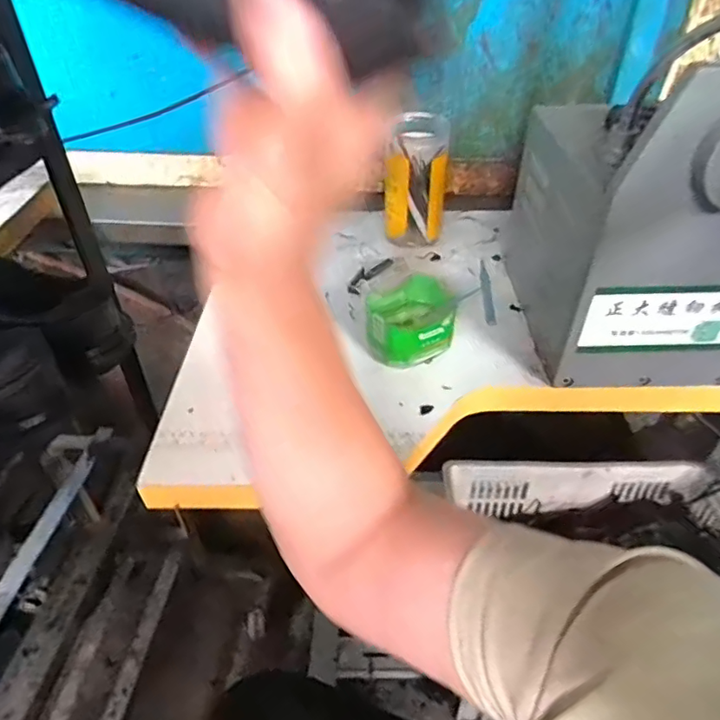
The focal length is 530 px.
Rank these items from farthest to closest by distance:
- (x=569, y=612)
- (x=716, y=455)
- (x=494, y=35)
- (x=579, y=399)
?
(x=716, y=455) → (x=494, y=35) → (x=579, y=399) → (x=569, y=612)

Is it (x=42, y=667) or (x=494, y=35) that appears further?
(x=494, y=35)

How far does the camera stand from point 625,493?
3.556ft

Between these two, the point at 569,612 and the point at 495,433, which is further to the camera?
the point at 495,433

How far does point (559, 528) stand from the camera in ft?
3.625

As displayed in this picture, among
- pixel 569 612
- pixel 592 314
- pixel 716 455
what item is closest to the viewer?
pixel 569 612

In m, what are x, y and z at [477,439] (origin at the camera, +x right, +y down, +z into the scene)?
(0.232, 0.157, 1.057)

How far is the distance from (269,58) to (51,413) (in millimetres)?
451

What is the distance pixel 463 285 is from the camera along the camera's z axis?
28.57 inches

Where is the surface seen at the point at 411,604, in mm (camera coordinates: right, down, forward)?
(30, 143, 314)

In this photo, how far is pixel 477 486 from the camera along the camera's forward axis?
1112 millimetres

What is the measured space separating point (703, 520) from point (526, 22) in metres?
0.954

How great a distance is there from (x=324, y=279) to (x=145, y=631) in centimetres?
62.8

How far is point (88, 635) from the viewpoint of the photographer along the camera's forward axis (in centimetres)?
85.8

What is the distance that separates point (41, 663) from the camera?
0.580 metres

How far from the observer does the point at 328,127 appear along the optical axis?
17.9 cm

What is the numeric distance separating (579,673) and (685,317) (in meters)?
0.401

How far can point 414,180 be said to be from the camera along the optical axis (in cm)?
74.3

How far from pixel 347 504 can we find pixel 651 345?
0.378 meters

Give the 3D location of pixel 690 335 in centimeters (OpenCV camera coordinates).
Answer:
(33.0, -2.5, 53.5)

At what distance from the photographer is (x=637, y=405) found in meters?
0.583

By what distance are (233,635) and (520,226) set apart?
39.41 inches
